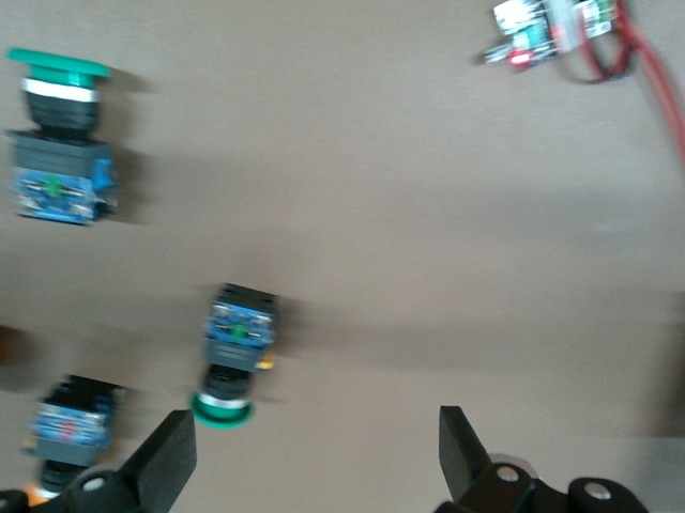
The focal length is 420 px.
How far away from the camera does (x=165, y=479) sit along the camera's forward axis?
12.5 cm

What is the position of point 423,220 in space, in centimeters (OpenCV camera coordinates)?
(4.6, -2.4, 24.7)

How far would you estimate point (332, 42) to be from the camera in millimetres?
214

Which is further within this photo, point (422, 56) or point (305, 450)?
point (305, 450)

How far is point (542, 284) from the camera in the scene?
26.5cm

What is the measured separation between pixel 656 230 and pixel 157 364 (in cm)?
32.7

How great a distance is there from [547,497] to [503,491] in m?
0.013

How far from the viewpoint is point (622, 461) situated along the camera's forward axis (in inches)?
12.36

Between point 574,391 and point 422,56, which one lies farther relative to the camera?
point 574,391

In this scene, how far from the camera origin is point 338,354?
26.9cm

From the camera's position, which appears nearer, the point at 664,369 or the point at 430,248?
the point at 430,248

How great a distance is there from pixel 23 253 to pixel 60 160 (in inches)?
2.98

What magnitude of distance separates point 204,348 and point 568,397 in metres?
0.250

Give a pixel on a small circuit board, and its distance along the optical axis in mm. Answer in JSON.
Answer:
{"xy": [546, 33], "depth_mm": 213}

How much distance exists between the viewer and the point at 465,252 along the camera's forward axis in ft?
0.835

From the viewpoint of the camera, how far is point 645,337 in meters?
0.282

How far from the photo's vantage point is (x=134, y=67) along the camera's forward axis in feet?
0.696

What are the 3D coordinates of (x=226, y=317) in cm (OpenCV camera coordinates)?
(-6.6, 3.1, 22.7)
